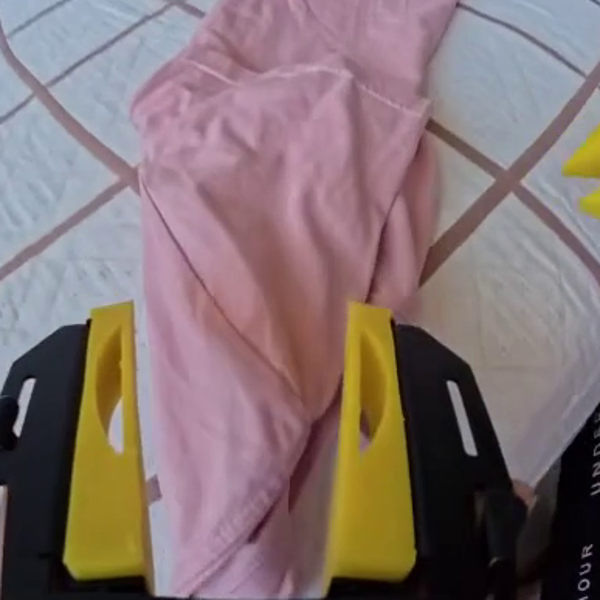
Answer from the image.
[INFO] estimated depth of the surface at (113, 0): 53 centimeters
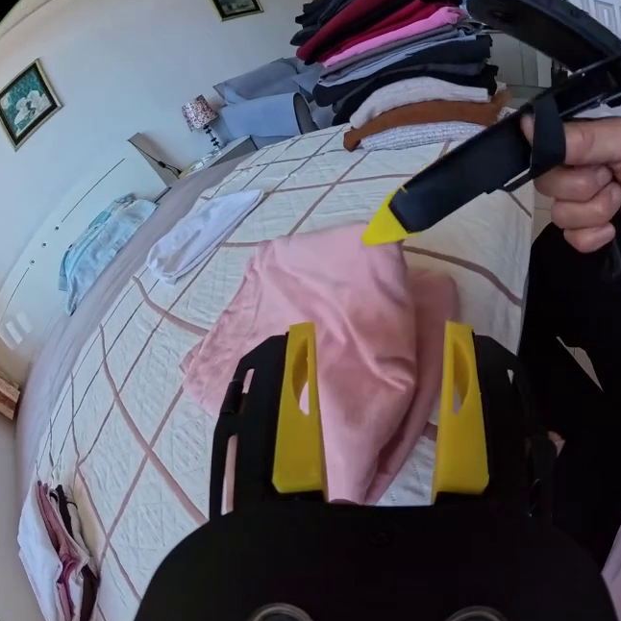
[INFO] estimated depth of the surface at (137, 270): 101 centimeters
